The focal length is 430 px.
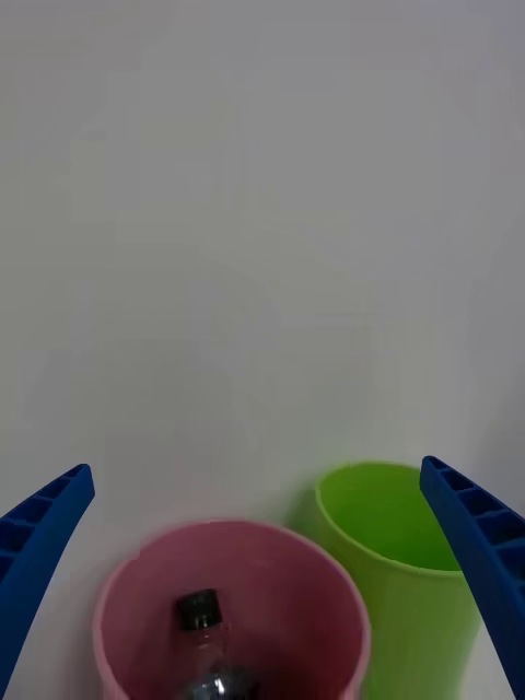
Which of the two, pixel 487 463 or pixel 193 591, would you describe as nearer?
pixel 193 591

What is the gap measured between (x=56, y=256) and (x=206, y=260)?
9.6 cm

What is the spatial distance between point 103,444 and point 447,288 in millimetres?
433

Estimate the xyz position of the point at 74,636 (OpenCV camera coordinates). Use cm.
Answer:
(-13.1, 20.0, 29.9)

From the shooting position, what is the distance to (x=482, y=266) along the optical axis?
1.859 ft

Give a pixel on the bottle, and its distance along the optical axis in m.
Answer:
[202, 645], 0.342 m

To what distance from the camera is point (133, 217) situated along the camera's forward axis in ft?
0.82

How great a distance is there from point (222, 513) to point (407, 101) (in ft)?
1.30

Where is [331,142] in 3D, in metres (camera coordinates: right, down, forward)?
(0.056, -0.167, 0.340)

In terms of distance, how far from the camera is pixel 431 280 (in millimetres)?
492

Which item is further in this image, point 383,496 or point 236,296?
point 383,496

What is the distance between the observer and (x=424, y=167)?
424mm

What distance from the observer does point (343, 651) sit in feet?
0.90

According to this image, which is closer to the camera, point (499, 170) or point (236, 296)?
point (236, 296)

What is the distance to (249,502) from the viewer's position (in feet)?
1.26

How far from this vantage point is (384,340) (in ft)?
1.51

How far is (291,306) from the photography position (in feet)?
1.17

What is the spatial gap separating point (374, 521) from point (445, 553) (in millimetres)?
76
